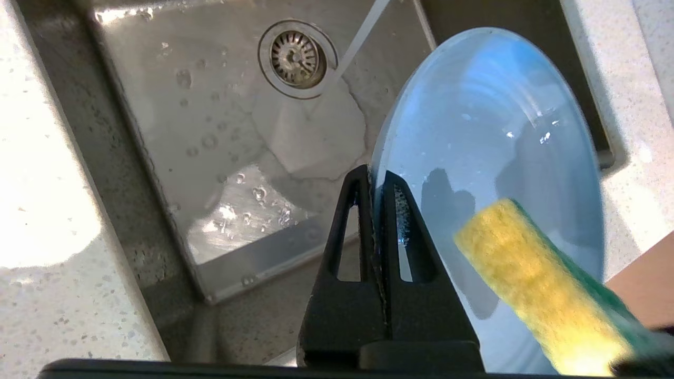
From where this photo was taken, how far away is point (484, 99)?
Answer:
0.185 meters
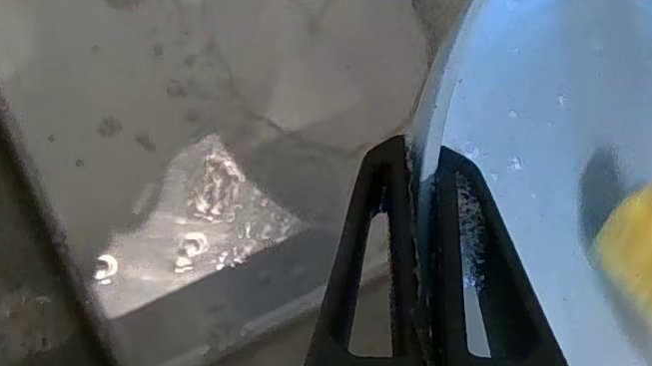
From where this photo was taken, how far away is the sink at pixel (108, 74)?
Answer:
0.419 meters
